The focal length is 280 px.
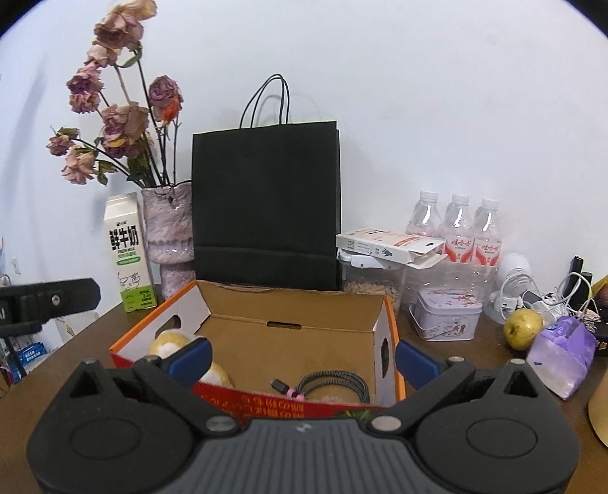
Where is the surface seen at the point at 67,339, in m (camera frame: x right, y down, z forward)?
(-1.064, 0.291, 0.907)

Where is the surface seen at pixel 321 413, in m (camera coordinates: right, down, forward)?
(0.015, 0.123, 0.229)

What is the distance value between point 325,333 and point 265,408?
8.81 inches

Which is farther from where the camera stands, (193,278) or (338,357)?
(193,278)

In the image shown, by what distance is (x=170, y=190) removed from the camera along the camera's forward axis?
1.449 feet

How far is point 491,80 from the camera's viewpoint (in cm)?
35.3

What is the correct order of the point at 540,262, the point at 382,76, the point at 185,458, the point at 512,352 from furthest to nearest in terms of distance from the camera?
the point at 540,262
the point at 382,76
the point at 512,352
the point at 185,458

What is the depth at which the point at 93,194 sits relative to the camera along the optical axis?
2.044 feet

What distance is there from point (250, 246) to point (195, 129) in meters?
0.303

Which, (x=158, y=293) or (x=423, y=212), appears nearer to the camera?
(x=423, y=212)

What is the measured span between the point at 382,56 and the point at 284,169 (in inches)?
11.79

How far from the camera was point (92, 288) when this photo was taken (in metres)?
0.134

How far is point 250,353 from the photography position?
40.2cm

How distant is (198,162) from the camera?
0.428 m

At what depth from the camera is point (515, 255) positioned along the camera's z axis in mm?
438

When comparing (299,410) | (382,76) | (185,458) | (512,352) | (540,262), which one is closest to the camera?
(185,458)

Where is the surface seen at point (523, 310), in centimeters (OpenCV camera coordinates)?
(35.9, 6.0, 36.0)

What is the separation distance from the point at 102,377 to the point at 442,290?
493 millimetres

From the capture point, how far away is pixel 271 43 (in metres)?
0.416

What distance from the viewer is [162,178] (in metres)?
0.438

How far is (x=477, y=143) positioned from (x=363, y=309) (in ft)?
1.242

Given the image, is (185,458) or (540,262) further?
(540,262)

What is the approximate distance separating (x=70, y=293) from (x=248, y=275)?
359 millimetres
